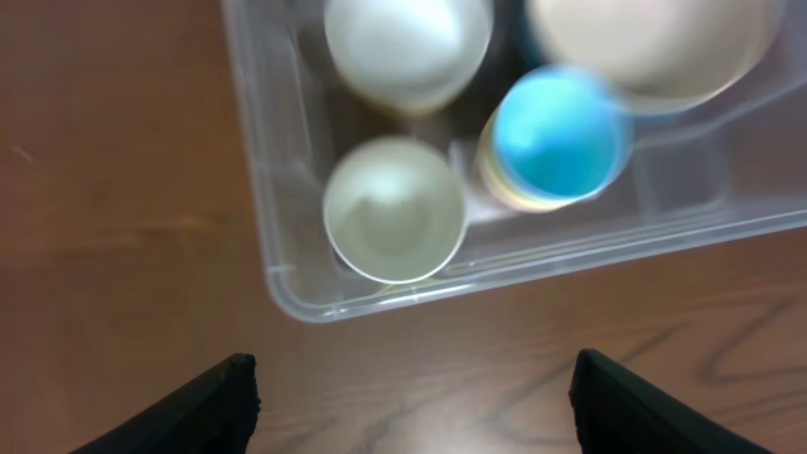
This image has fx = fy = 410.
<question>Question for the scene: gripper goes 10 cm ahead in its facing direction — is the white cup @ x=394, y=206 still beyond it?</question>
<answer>yes</answer>
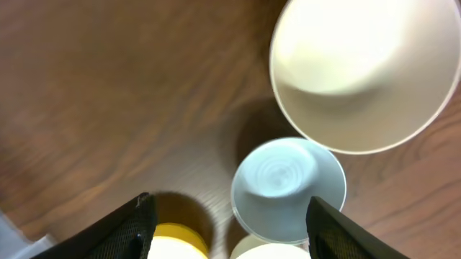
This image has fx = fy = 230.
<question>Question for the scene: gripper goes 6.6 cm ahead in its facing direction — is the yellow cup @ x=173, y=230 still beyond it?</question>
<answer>yes</answer>
